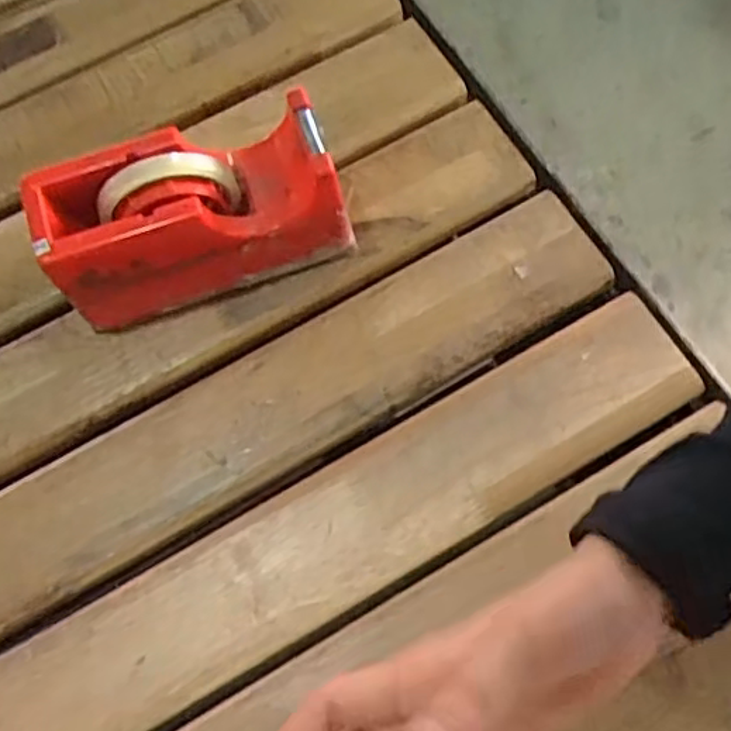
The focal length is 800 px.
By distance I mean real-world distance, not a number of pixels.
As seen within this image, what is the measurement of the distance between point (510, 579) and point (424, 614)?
0.061 metres

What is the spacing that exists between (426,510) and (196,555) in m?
0.156

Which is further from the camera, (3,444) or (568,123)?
(568,123)

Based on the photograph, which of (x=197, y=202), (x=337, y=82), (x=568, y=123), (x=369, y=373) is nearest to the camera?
(x=197, y=202)

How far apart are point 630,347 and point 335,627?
11.13 inches

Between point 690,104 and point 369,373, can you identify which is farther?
point 690,104

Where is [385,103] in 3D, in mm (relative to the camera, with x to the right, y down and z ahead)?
(16, -211, 647)

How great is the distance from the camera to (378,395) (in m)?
0.561

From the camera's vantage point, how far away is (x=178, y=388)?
587 mm

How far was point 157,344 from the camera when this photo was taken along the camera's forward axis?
58.0 cm

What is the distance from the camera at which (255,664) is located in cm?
51.1

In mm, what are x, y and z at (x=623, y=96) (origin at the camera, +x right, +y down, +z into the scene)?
(468, -488, 1451)

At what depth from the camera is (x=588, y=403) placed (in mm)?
556

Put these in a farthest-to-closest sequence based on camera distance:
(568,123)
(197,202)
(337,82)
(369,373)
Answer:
(568,123), (337,82), (369,373), (197,202)

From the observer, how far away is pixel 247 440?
555 mm

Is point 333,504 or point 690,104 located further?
point 690,104

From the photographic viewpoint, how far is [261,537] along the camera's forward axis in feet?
1.750

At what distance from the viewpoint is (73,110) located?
2.173 feet

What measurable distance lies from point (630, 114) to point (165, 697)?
4.206 ft

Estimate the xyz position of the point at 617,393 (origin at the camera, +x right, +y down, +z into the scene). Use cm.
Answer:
(17.7, 2.0, 55.7)

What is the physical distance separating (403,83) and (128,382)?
0.319 m

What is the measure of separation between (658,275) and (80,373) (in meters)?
1.043

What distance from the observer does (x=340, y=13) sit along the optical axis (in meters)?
0.677
